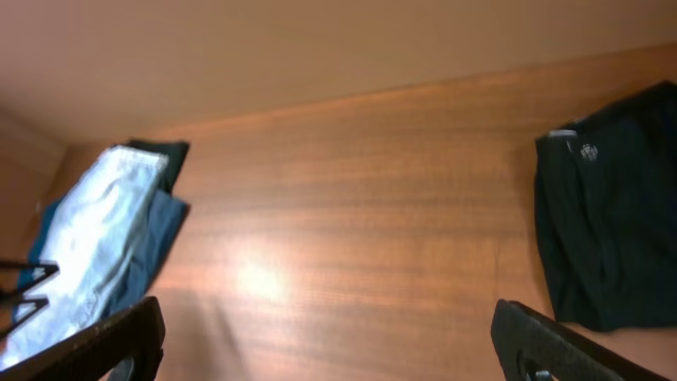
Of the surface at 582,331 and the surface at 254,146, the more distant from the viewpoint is the surface at 254,146.
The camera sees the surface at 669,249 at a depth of 13.9 inches.
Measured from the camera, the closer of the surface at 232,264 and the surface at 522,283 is the surface at 522,283.
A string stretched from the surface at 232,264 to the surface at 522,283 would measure 17.7 inches.
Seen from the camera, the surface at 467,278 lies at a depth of 17.9 inches.
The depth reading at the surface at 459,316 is 17.3 inches.
